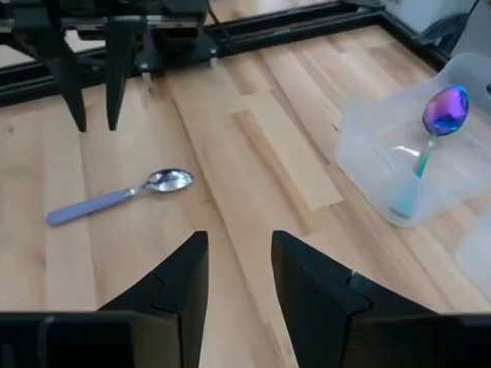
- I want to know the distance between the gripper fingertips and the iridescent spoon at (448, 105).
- 0.395 m
